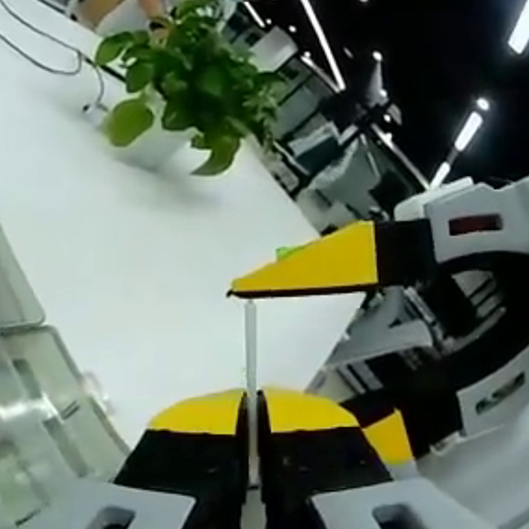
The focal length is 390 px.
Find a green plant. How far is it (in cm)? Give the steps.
Position in the image: (210, 88)
Edge pixels: (106, 132), (251, 64)
Size in pixels = √((251 − 106)² + (132 − 64)²) = 160 px
Real size ≈ 26.5 cm
Depth = focal length × real size ÷ size in pixels = 390 × 26.5 ÷ 160 = 64.6 cm
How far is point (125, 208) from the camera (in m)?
0.546
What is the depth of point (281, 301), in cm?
79.1
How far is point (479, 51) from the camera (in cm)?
314.4
